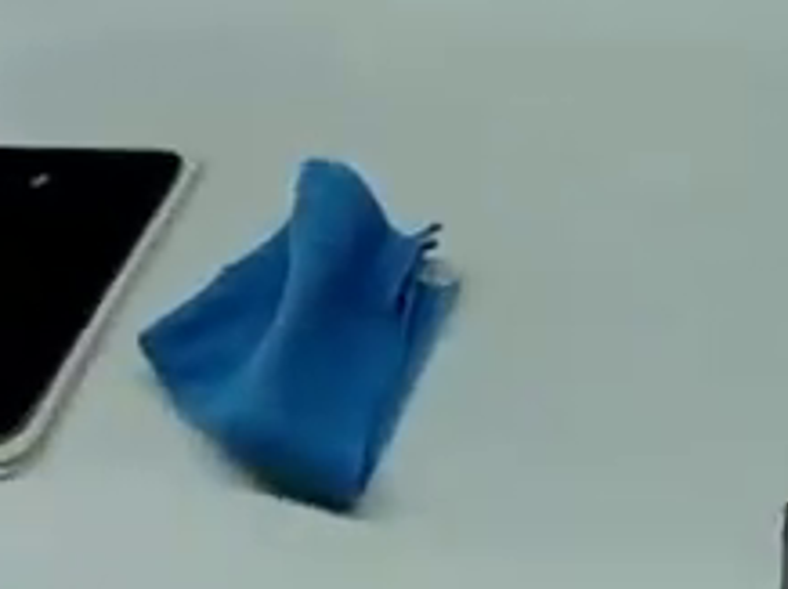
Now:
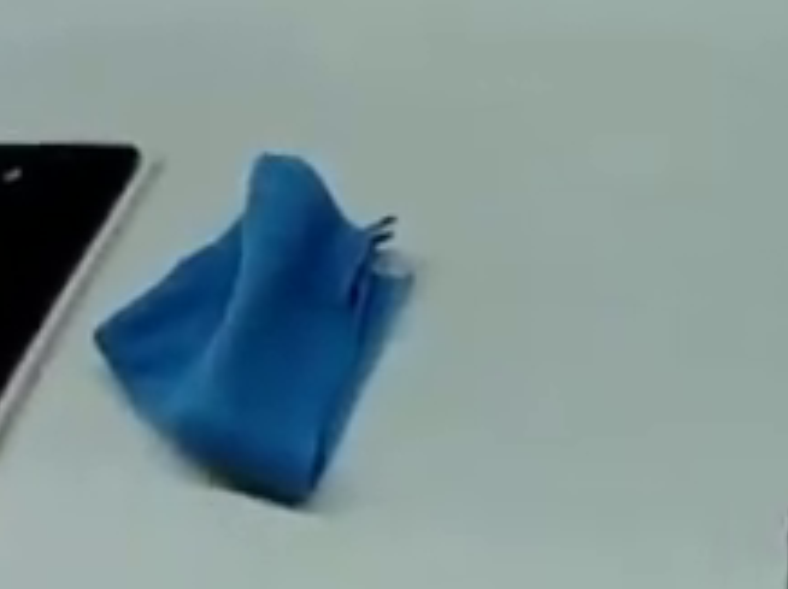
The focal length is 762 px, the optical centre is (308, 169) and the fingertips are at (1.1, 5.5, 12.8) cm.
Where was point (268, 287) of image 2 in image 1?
[316, 293]
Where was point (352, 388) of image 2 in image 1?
[400, 394]
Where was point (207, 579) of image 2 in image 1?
[251, 583]
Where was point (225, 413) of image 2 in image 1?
[273, 418]
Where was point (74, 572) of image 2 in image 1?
[115, 575]
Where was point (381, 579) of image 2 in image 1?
[425, 584]
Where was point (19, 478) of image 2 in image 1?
[61, 481]
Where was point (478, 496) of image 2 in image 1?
[522, 502]
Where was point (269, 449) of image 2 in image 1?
[317, 454]
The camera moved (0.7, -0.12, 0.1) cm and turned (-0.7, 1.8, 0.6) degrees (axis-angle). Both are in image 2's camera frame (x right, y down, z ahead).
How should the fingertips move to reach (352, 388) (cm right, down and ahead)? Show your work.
Same point in image 1: (400, 394)
Lens distortion: too large to triangulate
Depth by eye ~ 22.1 cm
Right of the camera ~ 1.3 cm
Down from the camera ~ 6.6 cm
Offset = (right, down, depth) - fingertips = (1.3, 6.6, 22.1) - (1.1, 5.5, 12.8) = (0.2, 1.1, 9.3) cm
Would closing now pinch that exact spot? no
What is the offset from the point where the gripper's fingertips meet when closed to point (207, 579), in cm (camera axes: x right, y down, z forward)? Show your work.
Same point in image 1: (251, 583)
Lens distortion: too large to triangulate
Depth by eye ~ 18.1 cm
Right of the camera ~ -2.7 cm
Down from the camera ~ 11.0 cm
Offset = (right, down, depth) - fingertips = (-2.7, 11.0, 18.1) - (1.1, 5.5, 12.8) = (-3.8, 5.5, 5.3) cm
Would closing now pinch that exact spot? no
